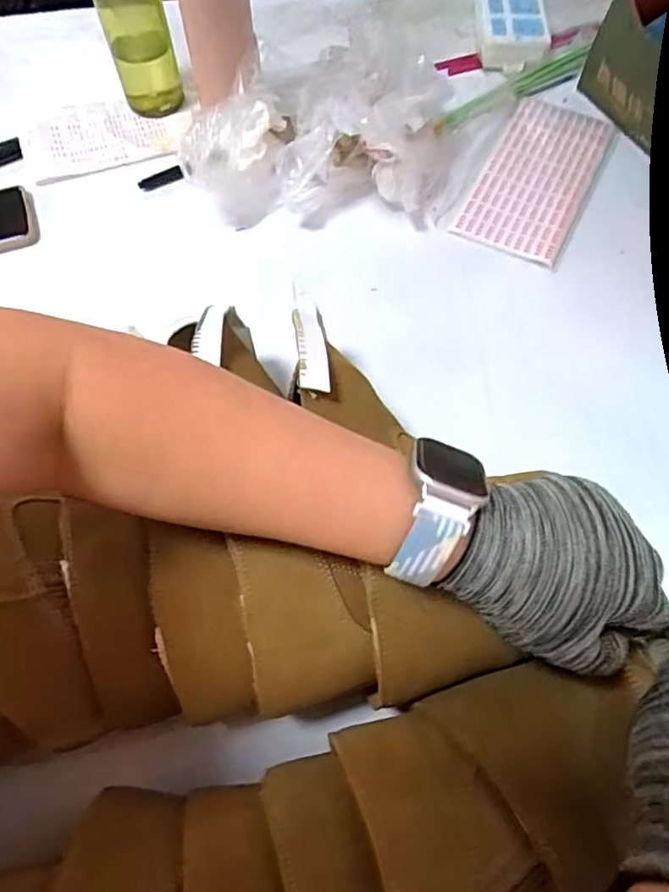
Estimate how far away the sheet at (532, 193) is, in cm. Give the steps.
Edges: (572, 109), (499, 251)
Real span ≈ 17.0 cm
Span in pixels = √((572 - 499)² + (251 - 109)²) = 160 px
Focal length ≈ 590 px
Depth = focal length × real span / span in pixels = 590 × 17.0 / 160 = 62.7 cm
